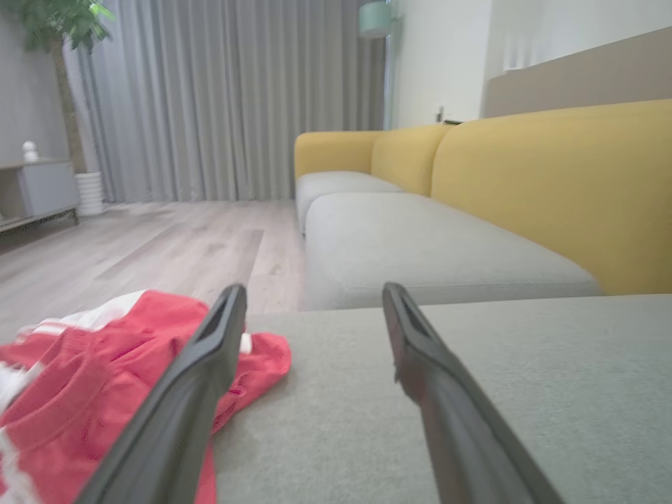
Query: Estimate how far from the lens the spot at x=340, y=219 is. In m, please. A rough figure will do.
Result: 1.04
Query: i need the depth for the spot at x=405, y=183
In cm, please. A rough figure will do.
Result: 199
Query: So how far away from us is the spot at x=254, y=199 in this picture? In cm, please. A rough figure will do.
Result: 365
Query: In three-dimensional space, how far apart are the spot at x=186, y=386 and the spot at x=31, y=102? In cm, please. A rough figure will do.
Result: 353
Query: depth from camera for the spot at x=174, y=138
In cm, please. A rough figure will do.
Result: 340
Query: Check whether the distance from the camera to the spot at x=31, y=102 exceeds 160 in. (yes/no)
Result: No.
